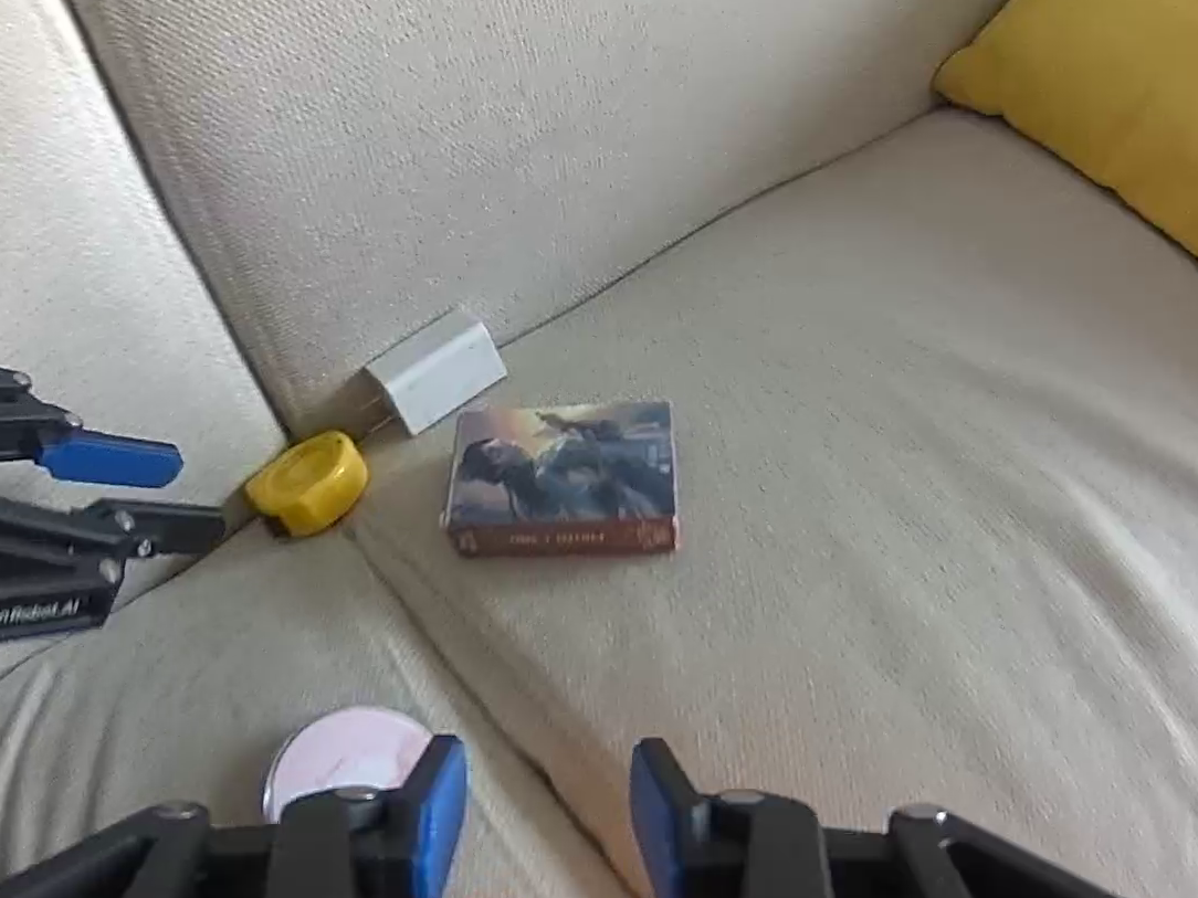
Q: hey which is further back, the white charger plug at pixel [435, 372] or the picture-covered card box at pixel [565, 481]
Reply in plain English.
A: The white charger plug sits farther back.
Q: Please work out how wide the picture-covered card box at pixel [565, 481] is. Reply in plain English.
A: Approximately 2.2 inches.
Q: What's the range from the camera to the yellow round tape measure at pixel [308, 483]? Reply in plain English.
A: Estimated at 13.0 inches.
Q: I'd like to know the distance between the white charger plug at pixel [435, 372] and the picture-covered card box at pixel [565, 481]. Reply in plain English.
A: Best guess: 3.7 inches.
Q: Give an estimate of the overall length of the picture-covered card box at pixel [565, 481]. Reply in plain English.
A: It measures roughly 3.3 inches.
